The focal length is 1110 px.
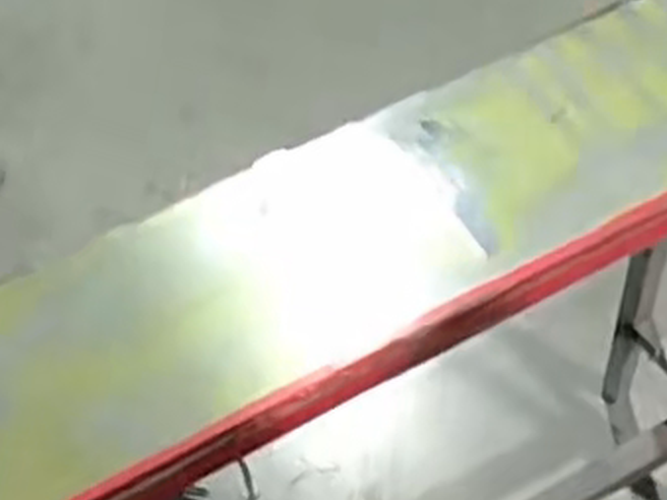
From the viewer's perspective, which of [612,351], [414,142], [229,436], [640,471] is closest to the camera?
[229,436]

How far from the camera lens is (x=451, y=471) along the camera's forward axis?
1579mm

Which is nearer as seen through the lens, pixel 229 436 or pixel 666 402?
pixel 229 436

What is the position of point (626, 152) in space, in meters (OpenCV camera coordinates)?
(0.200, -0.066, 0.757)

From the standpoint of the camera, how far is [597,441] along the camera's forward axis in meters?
1.62

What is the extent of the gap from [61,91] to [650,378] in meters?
1.20

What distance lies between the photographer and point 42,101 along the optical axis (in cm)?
210.0

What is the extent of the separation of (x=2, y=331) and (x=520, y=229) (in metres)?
0.34

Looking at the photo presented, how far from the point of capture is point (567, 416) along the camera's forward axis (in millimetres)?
1622

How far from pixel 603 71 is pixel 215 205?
0.29 m

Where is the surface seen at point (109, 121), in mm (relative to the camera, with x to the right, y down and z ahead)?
(-429, -245, 2158)

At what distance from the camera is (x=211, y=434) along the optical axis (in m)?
0.63

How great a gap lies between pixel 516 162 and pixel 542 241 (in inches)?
2.29

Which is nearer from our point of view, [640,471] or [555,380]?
[640,471]

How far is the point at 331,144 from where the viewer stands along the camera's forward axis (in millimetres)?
784

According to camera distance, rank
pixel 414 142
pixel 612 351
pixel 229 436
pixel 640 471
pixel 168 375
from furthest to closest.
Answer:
1. pixel 612 351
2. pixel 640 471
3. pixel 414 142
4. pixel 168 375
5. pixel 229 436

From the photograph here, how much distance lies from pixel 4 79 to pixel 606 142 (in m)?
1.54

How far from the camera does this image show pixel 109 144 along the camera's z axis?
7.113ft

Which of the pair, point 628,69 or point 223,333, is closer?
point 223,333

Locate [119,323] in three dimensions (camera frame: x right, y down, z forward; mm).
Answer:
(-137, 47, 711)

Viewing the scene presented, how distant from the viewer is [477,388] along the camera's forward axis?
1.59m

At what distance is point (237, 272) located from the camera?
741 mm

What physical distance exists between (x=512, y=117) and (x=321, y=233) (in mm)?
159
